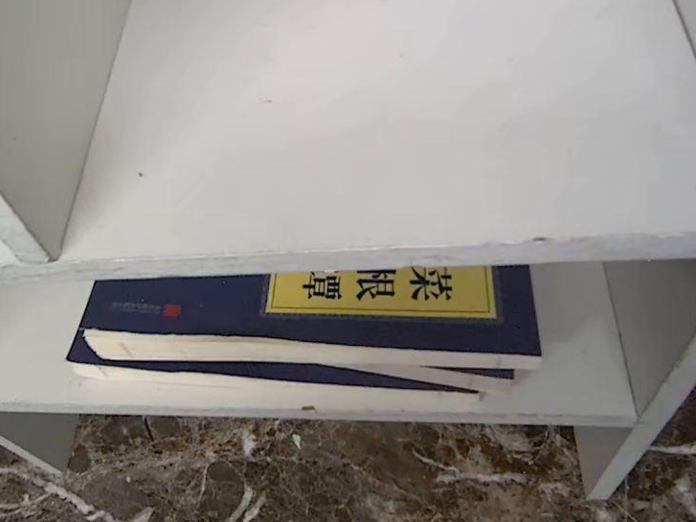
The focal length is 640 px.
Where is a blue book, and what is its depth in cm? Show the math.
Location: (415, 316)
Endpoints: (82, 331), (537, 327)
Apparent span = sqrt((537 - 82)**2 + (331 - 327)**2) = 455 px
Real span ~ 18.4 cm
Distance from the camera = focal length * real span / apparent span = 640 * 18.4 / 455 = 25.9 cm
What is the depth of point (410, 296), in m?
0.26
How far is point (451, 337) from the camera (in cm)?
24.8
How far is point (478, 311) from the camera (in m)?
0.25
